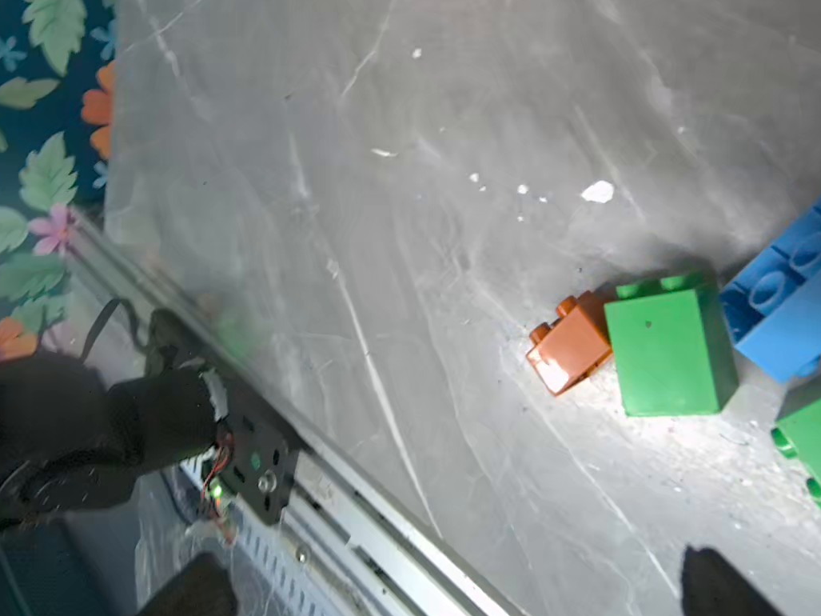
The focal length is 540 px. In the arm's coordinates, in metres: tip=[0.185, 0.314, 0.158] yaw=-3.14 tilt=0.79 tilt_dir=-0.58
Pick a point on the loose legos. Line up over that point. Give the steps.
Loose legos: at (673, 346)
Going straight down, the gripper lands at: (657, 410)
Offset right in the picture ≈ 0.005 m
Offset up in the picture ≈ 0.021 m
Picture right, in the arm's axes = (cos(yaw), sin(yaw)) = (cos(-3.14), sin(-3.14)) = (-1.000, -0.002)
Picture up, in the arm's axes = (-sin(yaw), cos(yaw)) = (0.002, -1.000)
Move = offset right · picture right + offset up · picture up = 0.005 · (-1.000, -0.002) + 0.021 · (0.002, -1.000) = (-0.005, -0.021) m
Goal = tip + move = (0.185, 0.314) + (-0.005, -0.021) = (0.180, 0.293) m
Distance to move = √((-0.005)² + (-0.021)²) = 0.022 m
Already lined up (within 0.02 m)? 0.022 ≥ 0.02, so no
